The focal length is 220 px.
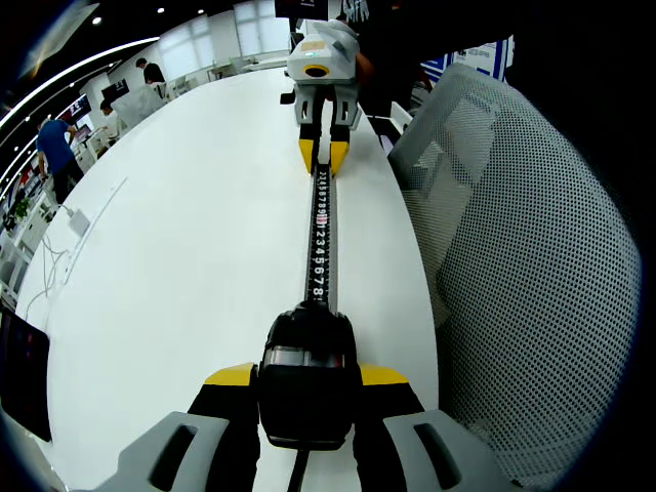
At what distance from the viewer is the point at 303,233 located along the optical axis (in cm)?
22.9

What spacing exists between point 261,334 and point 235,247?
100mm

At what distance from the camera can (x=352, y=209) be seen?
0.806 feet

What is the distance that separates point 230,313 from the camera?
182 millimetres

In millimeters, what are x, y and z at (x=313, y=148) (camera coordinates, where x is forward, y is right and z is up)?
(255, -4, 142)

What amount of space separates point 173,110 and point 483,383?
1329 millimetres

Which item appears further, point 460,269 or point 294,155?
point 294,155

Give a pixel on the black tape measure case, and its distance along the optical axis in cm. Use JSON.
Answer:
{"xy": [305, 374], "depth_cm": 7.8}

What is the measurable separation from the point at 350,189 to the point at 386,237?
0.085m

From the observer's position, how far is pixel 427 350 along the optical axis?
0.513 feet

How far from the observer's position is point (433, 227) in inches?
9.15

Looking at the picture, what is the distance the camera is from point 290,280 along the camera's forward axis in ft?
0.653

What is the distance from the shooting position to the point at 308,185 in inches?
10.75

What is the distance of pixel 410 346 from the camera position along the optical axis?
0.524ft

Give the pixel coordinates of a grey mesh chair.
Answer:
(523, 278)

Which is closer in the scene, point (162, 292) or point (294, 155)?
point (162, 292)

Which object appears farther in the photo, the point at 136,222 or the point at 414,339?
the point at 136,222

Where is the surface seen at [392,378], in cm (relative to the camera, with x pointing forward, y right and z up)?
(8.4, 3.4, -5.4)

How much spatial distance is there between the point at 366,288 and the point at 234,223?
0.164 meters
